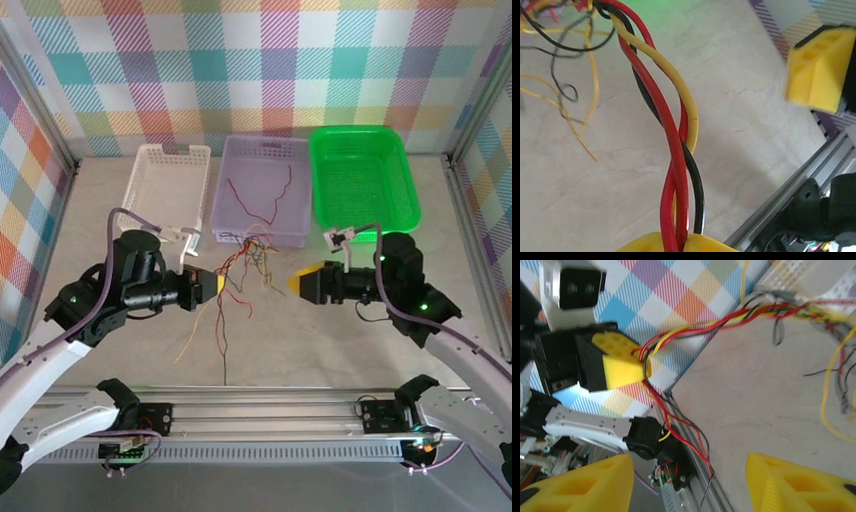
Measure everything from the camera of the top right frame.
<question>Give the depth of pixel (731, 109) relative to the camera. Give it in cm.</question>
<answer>around 55.1 centimeters</answer>
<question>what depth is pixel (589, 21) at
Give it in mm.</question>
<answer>around 432 millimeters</answer>
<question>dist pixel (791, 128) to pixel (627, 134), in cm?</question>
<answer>around 35.1 centimeters</answer>
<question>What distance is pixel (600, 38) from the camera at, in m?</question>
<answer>around 0.443 meters</answer>
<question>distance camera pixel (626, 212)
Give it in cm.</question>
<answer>around 37.7 centimeters</answer>
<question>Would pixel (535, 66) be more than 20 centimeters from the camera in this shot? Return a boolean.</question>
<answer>true</answer>
